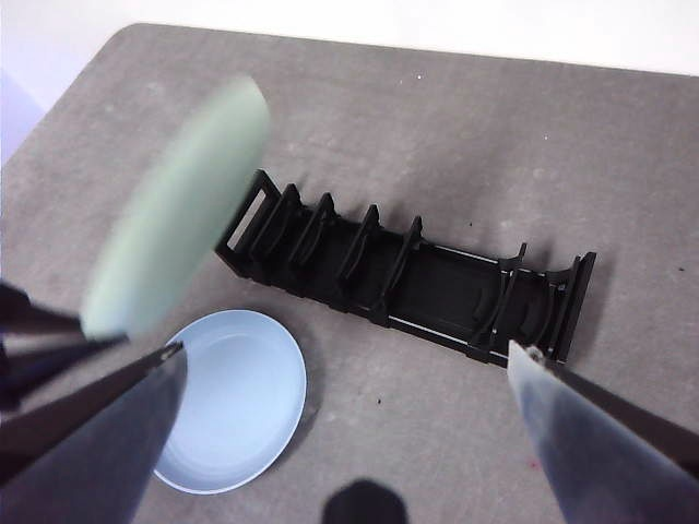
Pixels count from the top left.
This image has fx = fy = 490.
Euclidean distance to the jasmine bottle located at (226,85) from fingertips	Not in view.
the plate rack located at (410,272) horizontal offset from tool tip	Right by 6.2cm.
